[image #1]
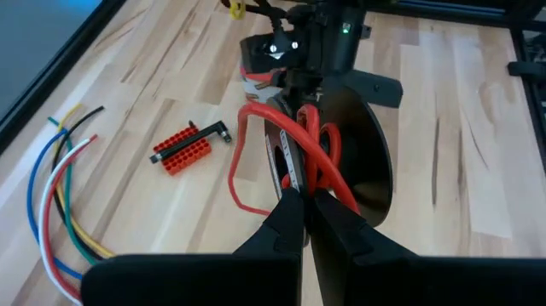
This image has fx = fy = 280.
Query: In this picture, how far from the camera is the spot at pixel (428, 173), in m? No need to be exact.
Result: 0.36 m
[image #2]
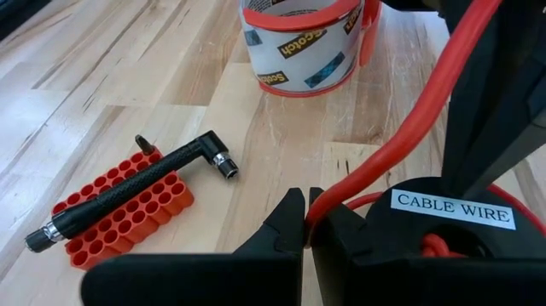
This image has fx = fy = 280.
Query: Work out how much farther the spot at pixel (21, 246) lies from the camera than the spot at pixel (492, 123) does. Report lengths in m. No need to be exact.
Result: 0.07 m
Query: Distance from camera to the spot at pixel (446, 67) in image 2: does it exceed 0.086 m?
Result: Nope
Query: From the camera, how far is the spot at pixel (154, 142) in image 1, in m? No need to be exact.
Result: 0.39 m
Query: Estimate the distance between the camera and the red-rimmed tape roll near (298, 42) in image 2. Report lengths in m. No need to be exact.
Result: 0.17 m
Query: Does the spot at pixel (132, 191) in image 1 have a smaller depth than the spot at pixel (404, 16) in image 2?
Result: Nope
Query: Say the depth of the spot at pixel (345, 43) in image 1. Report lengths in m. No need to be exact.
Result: 0.25 m
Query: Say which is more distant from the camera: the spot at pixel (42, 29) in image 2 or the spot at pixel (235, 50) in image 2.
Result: The spot at pixel (42, 29) in image 2
